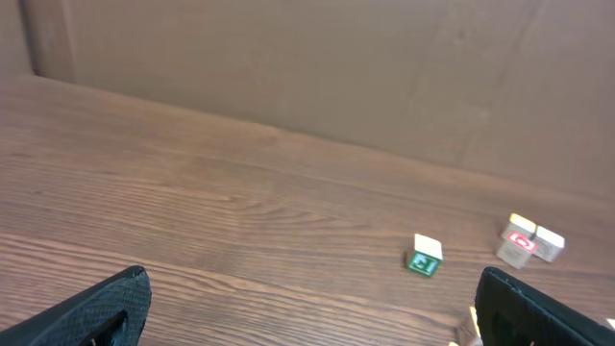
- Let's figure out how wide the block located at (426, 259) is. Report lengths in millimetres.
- 29 millimetres
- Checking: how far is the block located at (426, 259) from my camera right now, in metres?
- 0.338 metres
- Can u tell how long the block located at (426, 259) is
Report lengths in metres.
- 0.041 metres
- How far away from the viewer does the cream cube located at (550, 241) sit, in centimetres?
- 40.8 centimetres
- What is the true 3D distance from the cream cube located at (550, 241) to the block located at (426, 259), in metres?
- 0.204 metres
